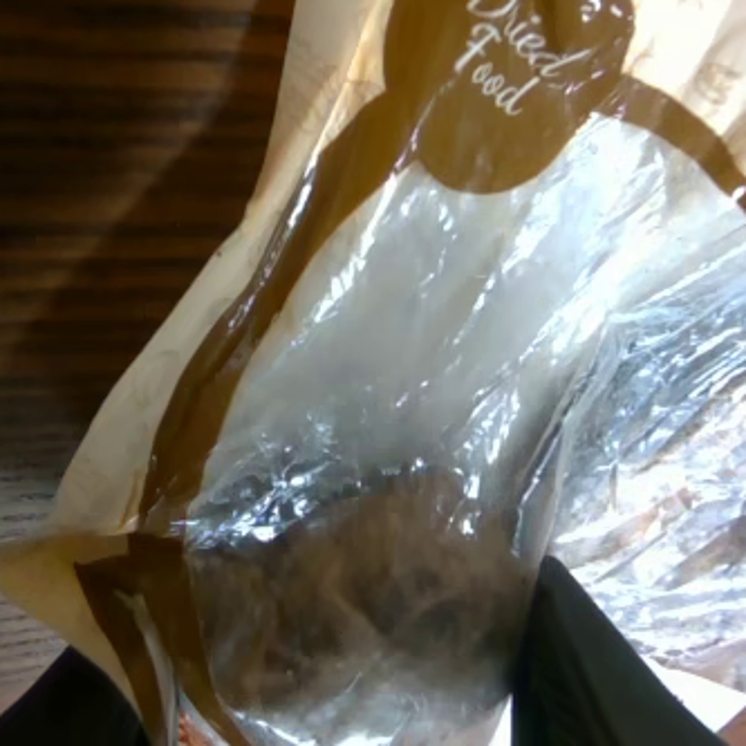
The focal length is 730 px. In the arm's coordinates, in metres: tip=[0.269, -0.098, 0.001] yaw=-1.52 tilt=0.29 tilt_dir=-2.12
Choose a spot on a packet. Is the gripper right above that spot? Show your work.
Packet: at (464, 373)
Going straight down, the gripper lands at: (298, 530)
Error right in the picture: about 0.019 m
Error up in the picture: about 0.031 m
Picture right, in the arm's axes = (cos(yaw), sin(yaw)) = (cos(-1.52), sin(-1.52)) = (0.051, -0.999)
Picture up, in the arm's axes = (-sin(yaw), cos(yaw)) = (0.999, 0.051)
Move = error right * picture right + error up * picture up = 0.019 * (0.051, -0.999) + 0.031 * (0.999, 0.051) = (0.032, -0.017) m
Goal = tip + move = (0.269, -0.098) + (0.032, -0.017) = (0.301, -0.115) m
Length of the move = sqrt(0.032^2 + (-0.017)^2) = 0.036 m
Lined up (within 0.02 m)? 0.036 >= 0.02, so no
